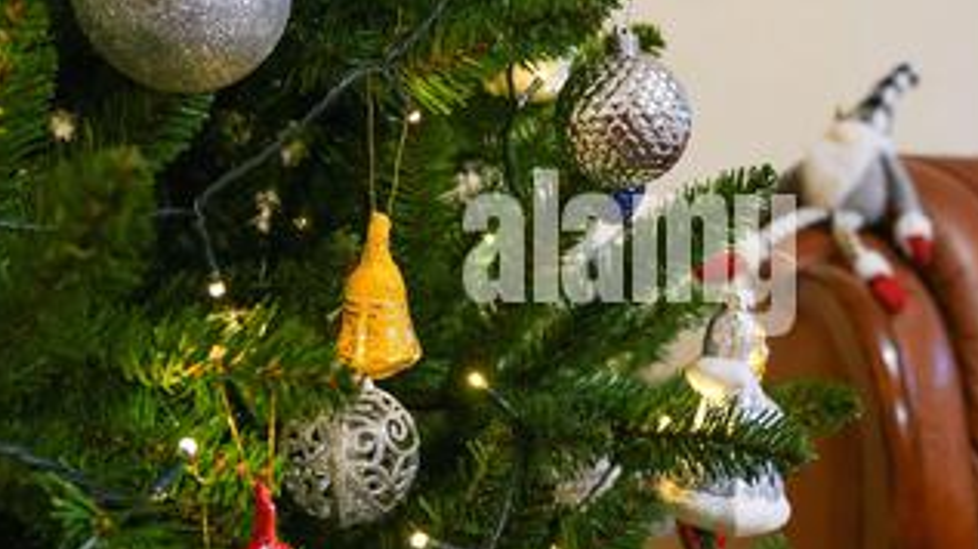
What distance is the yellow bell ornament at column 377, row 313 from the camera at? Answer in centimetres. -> Estimated at 72.0 centimeters.
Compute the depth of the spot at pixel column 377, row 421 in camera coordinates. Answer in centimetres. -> Depth: 72.6 centimeters.
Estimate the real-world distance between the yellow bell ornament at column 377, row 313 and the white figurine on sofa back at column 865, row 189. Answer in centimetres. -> About 100.1 centimeters, straight-line.
